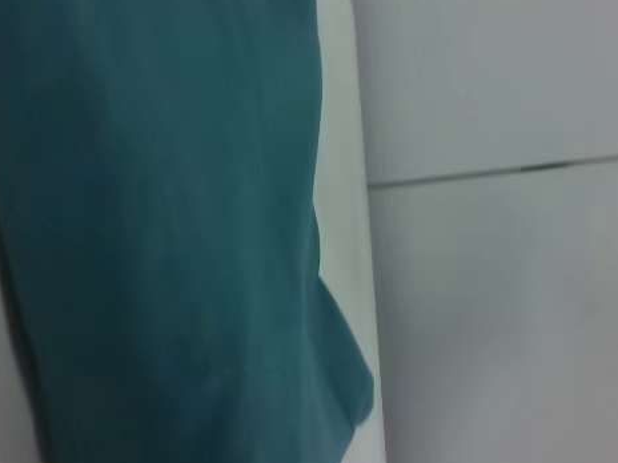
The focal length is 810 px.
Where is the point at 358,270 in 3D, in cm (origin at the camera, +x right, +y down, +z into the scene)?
(4.5, 3.5, 73.2)

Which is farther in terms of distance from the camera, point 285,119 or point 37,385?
point 285,119

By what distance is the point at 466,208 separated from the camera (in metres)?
0.84

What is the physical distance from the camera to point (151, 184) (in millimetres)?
192

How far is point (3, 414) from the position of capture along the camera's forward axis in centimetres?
17.6

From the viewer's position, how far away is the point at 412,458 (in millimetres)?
821

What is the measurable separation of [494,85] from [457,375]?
0.981ft

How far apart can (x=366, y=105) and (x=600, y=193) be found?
0.25 metres

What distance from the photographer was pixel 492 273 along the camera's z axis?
826 mm

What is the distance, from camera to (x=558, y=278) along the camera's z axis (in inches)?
31.89

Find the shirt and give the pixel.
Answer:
(155,240)

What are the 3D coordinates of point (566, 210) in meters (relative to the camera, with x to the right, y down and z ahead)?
(0.253, -0.020, 0.815)

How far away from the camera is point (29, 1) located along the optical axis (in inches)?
6.80

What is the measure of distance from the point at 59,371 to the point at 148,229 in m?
0.04

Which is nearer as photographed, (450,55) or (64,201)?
(64,201)

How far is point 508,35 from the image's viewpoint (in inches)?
33.38

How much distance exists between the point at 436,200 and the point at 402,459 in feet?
0.87

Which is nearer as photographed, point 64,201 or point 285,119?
point 64,201
